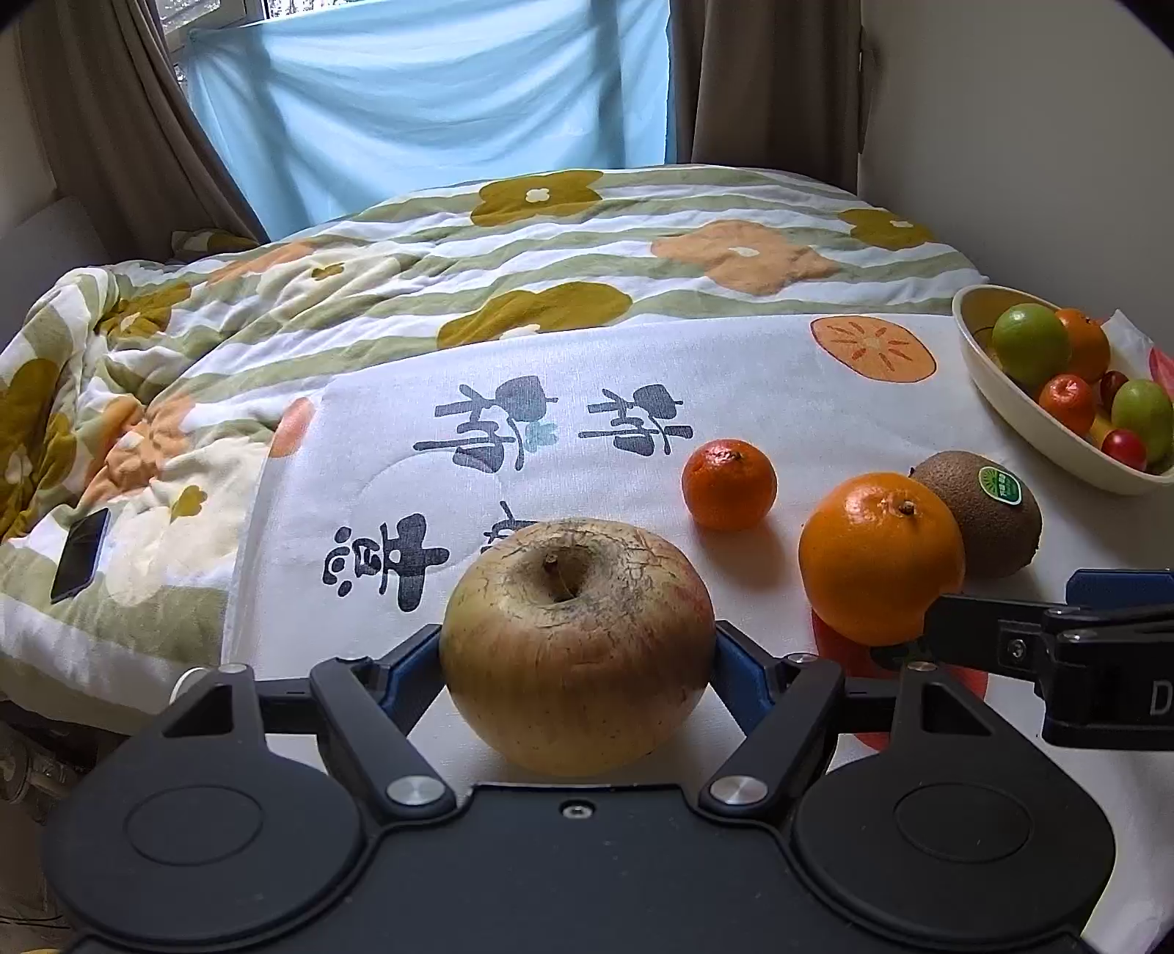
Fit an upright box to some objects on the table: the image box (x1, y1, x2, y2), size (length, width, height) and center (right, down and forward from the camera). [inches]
- orange fruit: [682, 439, 777, 531]; [1.3, 1.0, 1.2]; [2.1, 0.3, 8.1] in

